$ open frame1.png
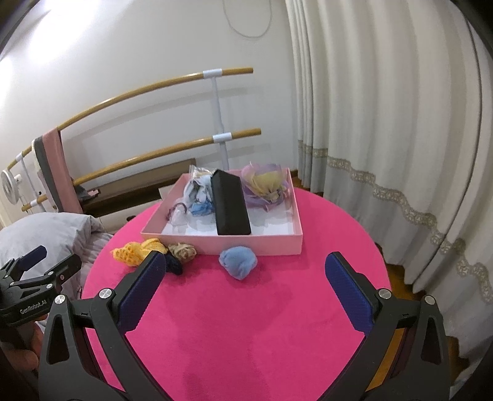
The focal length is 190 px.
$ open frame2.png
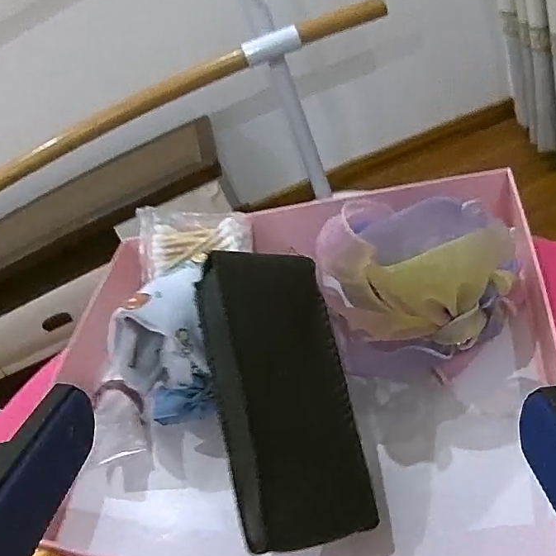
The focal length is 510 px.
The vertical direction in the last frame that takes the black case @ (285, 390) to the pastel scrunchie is up.
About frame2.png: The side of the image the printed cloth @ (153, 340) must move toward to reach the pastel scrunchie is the right.
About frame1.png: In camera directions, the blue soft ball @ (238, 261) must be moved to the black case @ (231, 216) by 13 millimetres to the left, 59 millimetres up and 54 millimetres forward.
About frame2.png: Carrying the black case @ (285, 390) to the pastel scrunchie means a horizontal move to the right in the frame.
